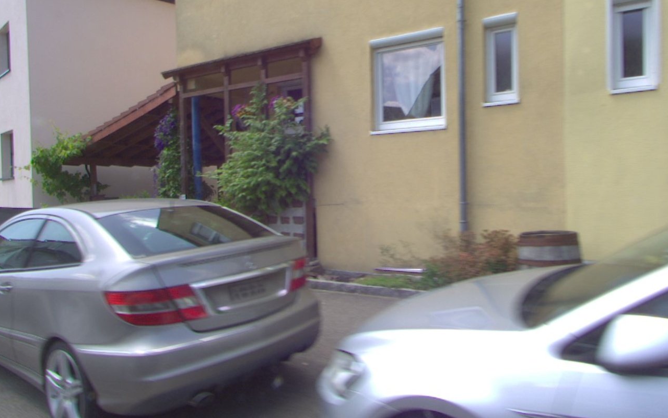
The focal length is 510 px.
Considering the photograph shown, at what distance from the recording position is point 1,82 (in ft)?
49.7

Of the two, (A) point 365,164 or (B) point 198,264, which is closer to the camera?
(B) point 198,264

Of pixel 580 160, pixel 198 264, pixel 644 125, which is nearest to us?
pixel 198 264

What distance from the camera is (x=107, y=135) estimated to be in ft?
38.4

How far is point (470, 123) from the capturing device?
6.86 m

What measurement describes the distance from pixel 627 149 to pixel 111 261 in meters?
5.59

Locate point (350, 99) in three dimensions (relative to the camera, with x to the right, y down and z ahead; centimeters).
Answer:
(26, -163, 789)

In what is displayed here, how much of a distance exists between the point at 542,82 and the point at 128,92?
1186 cm

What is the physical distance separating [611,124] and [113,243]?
18.1 feet

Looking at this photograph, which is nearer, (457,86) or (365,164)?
(457,86)

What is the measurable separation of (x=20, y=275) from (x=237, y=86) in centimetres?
592

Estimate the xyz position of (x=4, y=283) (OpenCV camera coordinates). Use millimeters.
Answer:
(-2373, 517, 3811)

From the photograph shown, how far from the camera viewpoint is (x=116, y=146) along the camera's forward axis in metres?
12.9

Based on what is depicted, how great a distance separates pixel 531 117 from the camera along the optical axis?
6.42m

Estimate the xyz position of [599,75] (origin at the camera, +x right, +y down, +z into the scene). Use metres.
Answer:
(3.17, -1.53, 5.95)

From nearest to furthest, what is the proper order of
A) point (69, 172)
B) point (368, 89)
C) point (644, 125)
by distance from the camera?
1. point (644, 125)
2. point (368, 89)
3. point (69, 172)

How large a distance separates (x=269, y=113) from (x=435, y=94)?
2.96 meters

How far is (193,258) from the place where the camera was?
3.02 m

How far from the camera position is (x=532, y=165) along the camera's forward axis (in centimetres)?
643

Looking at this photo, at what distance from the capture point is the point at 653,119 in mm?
5698

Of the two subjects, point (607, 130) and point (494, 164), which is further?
point (494, 164)

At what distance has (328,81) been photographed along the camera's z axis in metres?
8.15

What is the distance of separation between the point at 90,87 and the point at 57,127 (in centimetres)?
135
